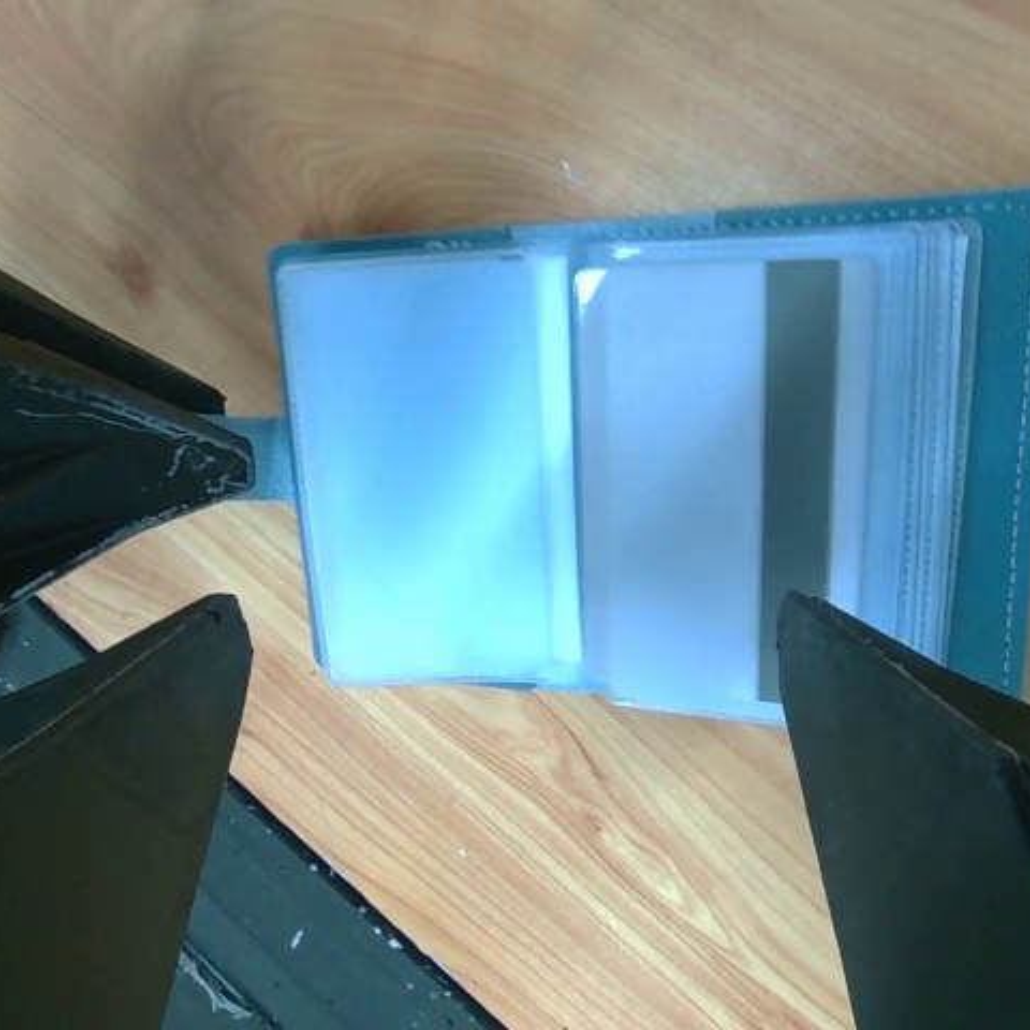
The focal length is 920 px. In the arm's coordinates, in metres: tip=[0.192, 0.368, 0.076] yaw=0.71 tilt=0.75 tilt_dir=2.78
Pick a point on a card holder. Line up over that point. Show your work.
Card holder: pixel (1016, 430)
Where the gripper would land: (582, 545)
Offset right in the image ≈ 0.078 m
Offset up in the image ≈ 0.028 m
Image right, in the arm's axes = (cos(yaw), sin(yaw)) = (cos(0.71), sin(0.71)) = (0.758, 0.652)
Image up, in the arm's axes = (-sin(yaw), cos(yaw)) = (-0.652, 0.758)
Move = offset right × image right + offset up × image up = 0.078 × (0.758, 0.652) + 0.028 × (-0.652, 0.758) = (0.041, 0.072) m
Target = tip + move = (0.192, 0.368) + (0.041, 0.072) = (0.233, 0.440) m
Length of the move = √(0.041² + 0.072²) = 0.083 m
Already lined up (within 0.02 m)? 0.083 ≥ 0.02, so no
